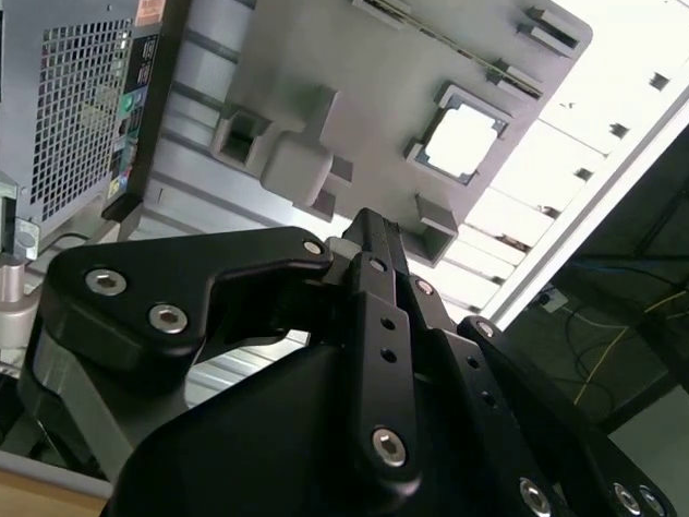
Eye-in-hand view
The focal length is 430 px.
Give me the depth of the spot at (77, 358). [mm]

Approximately 69 millimetres.

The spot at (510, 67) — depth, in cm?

About 28.3 centimetres from the camera.

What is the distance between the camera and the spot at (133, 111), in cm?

30.7 centimetres from the camera.

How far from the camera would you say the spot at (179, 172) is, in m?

I'd say 0.366 metres.

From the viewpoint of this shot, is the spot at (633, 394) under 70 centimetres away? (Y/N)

N

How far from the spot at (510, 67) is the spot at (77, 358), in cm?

approx 30.0 centimetres

